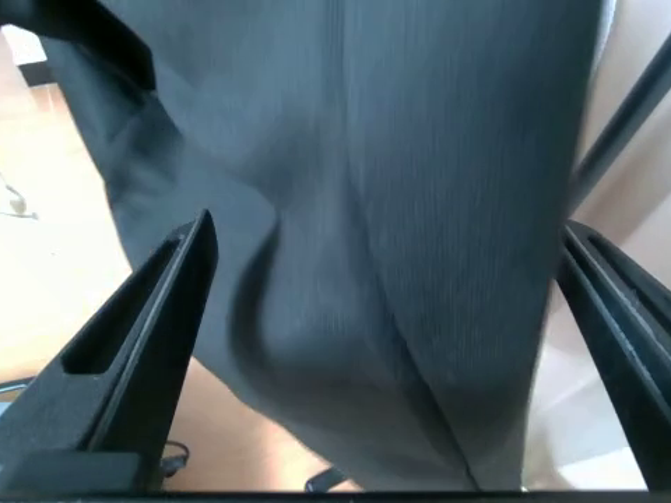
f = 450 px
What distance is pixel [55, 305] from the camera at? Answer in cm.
117.0 cm
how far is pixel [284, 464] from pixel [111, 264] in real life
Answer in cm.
71.5 cm
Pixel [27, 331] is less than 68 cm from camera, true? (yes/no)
no
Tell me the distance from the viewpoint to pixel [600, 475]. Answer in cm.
74.5 cm
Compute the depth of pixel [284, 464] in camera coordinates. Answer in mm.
1041 mm
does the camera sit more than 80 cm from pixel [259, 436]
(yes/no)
yes
